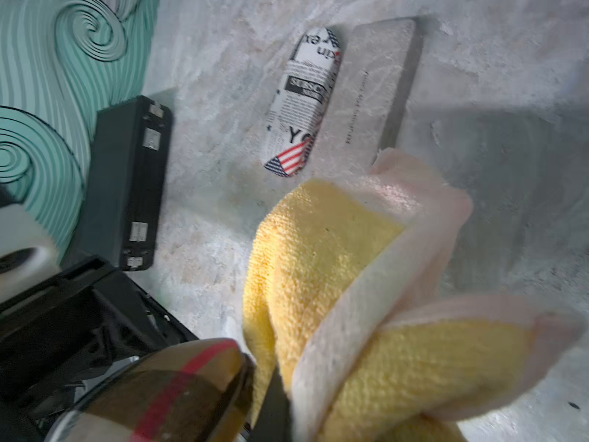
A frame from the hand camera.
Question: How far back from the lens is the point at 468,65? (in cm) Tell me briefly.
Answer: Depth: 22 cm.

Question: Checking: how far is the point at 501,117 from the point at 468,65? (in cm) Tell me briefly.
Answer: Straight line: 6 cm.

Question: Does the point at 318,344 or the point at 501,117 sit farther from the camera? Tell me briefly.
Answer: That would be the point at 501,117.

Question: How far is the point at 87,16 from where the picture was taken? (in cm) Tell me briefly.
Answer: The point at 87,16 sits about 56 cm away.

